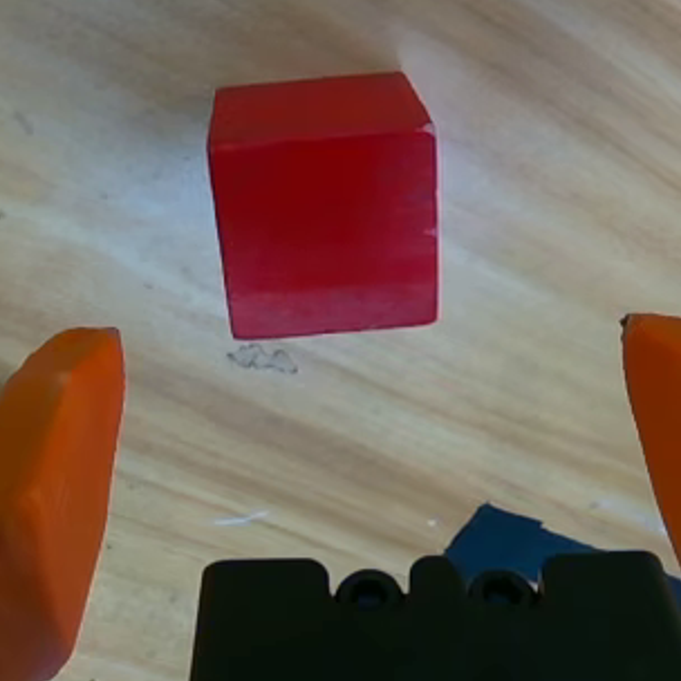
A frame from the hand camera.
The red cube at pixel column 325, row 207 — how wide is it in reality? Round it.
4 centimeters.
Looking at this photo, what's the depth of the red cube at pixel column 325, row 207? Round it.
16 centimeters.
